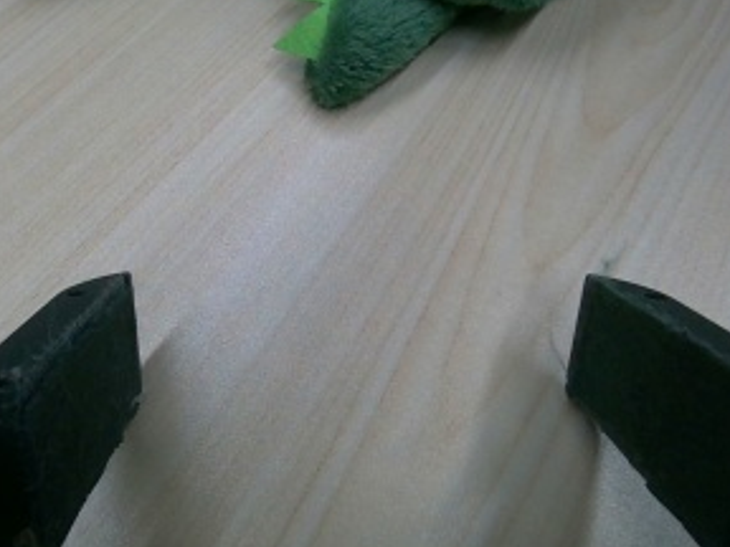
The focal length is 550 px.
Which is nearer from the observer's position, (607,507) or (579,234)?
(607,507)

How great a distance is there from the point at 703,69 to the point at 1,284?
17.8cm

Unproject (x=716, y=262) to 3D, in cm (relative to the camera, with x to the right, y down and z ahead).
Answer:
(7.4, -0.2, 12.4)

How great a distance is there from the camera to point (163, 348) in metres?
0.10

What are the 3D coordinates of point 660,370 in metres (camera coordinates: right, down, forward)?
(0.037, 0.012, 0.073)

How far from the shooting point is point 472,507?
0.317ft

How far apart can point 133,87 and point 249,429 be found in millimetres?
92

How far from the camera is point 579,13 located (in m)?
0.16

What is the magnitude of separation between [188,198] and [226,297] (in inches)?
1.04

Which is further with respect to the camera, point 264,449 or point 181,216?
point 181,216

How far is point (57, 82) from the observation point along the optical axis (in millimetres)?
133

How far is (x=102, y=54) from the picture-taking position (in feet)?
0.45

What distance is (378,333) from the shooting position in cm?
11.0

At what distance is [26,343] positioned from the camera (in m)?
0.06

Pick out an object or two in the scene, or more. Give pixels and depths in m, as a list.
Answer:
- toy (378, 31): 0.130 m

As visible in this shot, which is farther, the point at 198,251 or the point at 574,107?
the point at 574,107

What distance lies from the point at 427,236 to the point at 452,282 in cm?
1.2

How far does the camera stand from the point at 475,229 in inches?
4.84
